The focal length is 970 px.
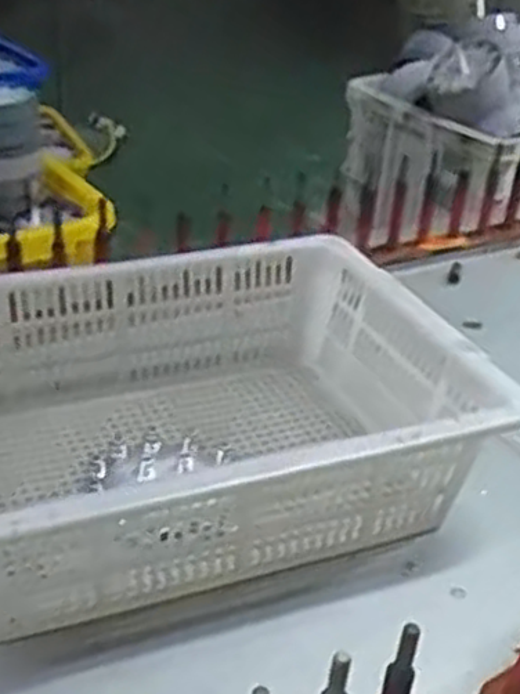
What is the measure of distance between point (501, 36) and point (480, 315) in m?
1.060

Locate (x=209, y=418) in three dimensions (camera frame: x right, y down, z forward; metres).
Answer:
(-0.050, 0.071, 0.948)

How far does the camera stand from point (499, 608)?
768 mm

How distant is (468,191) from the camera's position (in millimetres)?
1334

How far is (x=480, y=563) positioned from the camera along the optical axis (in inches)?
31.79

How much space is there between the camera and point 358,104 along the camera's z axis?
2.191m

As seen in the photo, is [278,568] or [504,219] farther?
[504,219]

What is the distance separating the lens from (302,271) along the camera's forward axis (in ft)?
3.455

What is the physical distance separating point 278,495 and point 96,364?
34.5cm

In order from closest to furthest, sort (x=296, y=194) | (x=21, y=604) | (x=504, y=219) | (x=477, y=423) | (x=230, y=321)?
(x=21, y=604) → (x=477, y=423) → (x=230, y=321) → (x=296, y=194) → (x=504, y=219)

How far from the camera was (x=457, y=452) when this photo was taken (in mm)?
782

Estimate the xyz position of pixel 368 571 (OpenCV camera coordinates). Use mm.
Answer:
(90, 187, 787)

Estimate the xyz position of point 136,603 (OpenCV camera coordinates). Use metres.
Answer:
(-0.096, 0.197, 0.726)

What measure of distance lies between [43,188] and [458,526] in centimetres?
101.7

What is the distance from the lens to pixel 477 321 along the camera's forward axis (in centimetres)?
120.1

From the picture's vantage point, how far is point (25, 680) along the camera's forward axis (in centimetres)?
66.9

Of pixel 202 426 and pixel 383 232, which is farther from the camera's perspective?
pixel 383 232

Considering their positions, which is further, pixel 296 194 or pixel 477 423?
pixel 296 194

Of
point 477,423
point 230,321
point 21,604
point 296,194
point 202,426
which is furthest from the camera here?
point 296,194

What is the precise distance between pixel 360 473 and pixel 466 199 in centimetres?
68.7

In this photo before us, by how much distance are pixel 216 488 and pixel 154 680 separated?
0.507ft

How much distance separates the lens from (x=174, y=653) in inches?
27.93

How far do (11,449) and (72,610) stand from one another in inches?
10.56
